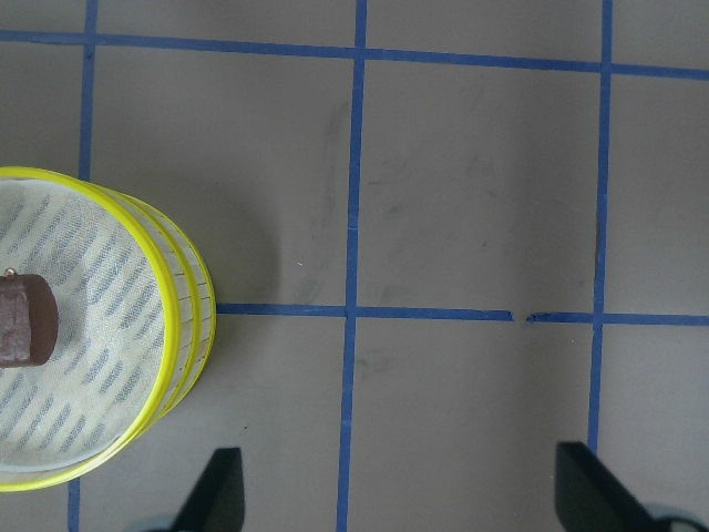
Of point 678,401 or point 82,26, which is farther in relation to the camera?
point 678,401

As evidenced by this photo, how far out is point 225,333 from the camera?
1.528 ft

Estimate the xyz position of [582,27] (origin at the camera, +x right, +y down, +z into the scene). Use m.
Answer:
(0.208, -0.222, 0.480)

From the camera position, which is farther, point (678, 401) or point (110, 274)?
point (678, 401)

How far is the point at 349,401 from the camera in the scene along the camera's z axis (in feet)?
1.55

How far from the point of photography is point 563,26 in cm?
47.9

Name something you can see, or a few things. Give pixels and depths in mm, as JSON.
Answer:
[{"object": "brown bun", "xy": [22, 321], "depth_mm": 334}]

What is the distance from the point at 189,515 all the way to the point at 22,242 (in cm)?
33.9

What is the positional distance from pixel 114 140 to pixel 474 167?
0.33 meters

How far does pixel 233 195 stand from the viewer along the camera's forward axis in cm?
46.4

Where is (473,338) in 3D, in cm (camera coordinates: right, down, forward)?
(10.5, 7.1, 48.0)

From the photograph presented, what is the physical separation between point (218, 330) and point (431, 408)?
0.21 m

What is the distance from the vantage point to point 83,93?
0.46 meters

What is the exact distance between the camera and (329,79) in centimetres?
46.7

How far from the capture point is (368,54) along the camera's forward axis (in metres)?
0.47

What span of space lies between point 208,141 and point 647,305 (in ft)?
1.44

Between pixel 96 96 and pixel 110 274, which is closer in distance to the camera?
pixel 110 274

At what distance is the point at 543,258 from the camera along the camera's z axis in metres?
0.48
